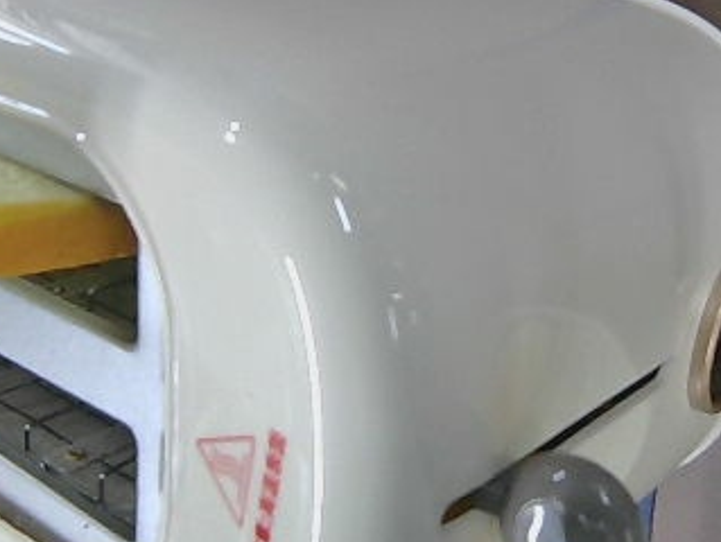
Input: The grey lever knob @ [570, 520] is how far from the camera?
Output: Around 153 mm
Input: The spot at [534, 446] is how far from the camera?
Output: Around 171 mm
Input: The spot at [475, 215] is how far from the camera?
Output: Around 160 mm
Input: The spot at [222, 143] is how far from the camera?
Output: Around 151 mm
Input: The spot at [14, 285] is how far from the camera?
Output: Around 210 mm
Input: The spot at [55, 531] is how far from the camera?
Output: Around 219 mm
